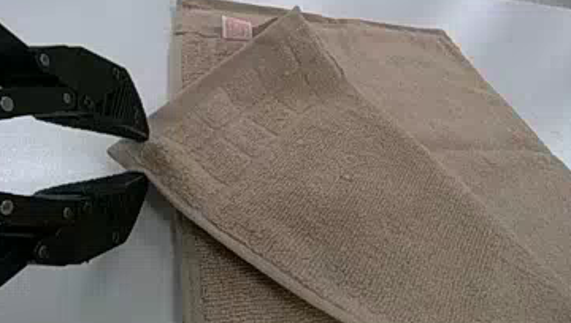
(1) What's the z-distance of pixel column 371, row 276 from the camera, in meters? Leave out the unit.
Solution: 0.196
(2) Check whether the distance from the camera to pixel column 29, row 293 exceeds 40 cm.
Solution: No
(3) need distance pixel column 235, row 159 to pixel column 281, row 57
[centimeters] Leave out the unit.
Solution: 10.5
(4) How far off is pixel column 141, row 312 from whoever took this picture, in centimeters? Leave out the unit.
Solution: 15.5
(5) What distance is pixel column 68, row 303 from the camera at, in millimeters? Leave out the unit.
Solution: 149
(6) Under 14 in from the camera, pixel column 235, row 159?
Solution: Yes
